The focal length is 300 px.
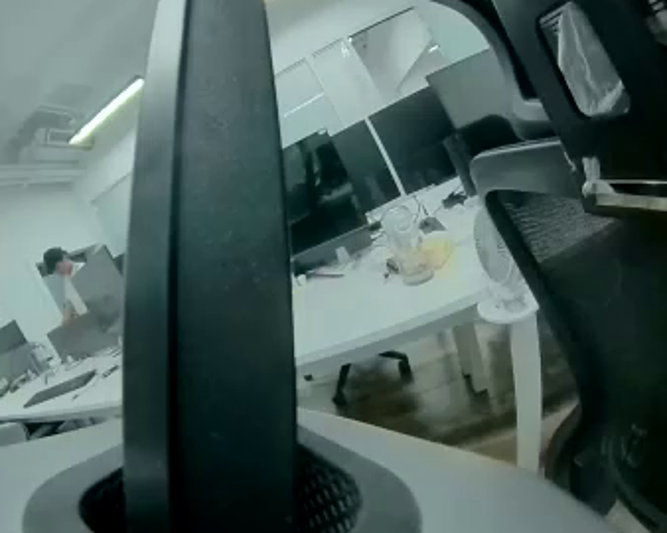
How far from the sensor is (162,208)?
7.0cm

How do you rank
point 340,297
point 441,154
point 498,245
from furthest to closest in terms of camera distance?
point 441,154 → point 340,297 → point 498,245

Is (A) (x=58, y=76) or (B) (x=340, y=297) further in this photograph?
(A) (x=58, y=76)

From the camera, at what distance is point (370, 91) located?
3.20 metres

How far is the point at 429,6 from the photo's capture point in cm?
280.5

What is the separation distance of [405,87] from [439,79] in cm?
278.1

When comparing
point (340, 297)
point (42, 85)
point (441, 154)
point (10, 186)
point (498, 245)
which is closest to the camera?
point (498, 245)

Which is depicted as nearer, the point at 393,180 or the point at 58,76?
the point at 393,180

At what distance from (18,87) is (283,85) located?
306.2 cm

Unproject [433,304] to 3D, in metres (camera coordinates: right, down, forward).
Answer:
(0.204, 0.078, 0.633)

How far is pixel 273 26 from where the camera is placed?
2.90 m

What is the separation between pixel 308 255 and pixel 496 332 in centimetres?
114.1

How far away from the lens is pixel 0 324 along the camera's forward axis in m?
1.87

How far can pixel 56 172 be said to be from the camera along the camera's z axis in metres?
2.65

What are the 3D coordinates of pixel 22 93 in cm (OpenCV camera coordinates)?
(-317.9, -193.2, 173.2)

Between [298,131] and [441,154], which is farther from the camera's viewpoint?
[298,131]

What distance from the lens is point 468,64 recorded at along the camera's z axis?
3.057ft

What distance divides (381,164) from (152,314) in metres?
1.37

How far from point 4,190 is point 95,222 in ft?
4.63

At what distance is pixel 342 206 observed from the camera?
1.03 metres

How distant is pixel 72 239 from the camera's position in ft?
9.78

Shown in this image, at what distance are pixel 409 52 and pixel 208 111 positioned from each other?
4020 mm

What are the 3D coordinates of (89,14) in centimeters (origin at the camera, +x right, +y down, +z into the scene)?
(-212.3, -250.2, 164.5)
